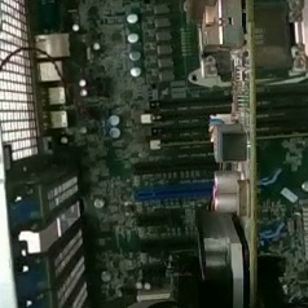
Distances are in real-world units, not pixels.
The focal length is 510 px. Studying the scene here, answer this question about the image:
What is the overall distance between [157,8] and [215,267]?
0.29 meters

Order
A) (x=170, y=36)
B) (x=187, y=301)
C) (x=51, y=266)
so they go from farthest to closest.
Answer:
1. (x=170, y=36)
2. (x=51, y=266)
3. (x=187, y=301)

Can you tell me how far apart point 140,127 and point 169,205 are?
6.5 centimetres

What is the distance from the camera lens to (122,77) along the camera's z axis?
0.40 meters

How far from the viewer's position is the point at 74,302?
14.30 inches

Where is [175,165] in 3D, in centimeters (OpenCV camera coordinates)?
(1.7, 0.8, 40.1)

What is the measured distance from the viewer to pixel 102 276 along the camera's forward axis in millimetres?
413

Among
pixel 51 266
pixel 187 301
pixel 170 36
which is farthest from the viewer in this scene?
pixel 170 36

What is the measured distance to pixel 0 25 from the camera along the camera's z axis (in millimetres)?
267

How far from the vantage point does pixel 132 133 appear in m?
0.40

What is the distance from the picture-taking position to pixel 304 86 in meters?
0.39

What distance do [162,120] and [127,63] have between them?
0.171 ft

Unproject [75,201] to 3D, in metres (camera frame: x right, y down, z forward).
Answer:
(-0.058, 0.035, 0.391)

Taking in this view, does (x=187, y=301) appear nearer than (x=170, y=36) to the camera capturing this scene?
Yes

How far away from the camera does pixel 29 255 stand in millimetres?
304

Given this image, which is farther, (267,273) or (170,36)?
(170,36)

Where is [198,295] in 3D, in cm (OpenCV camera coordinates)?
(1.1, 3.6, 13.0)

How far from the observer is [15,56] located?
334 mm

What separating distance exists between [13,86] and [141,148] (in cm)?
11.5

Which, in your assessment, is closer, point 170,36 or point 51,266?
point 51,266

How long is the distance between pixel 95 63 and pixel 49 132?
0.207 feet

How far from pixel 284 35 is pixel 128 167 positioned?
0.522ft

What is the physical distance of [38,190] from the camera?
0.30 metres
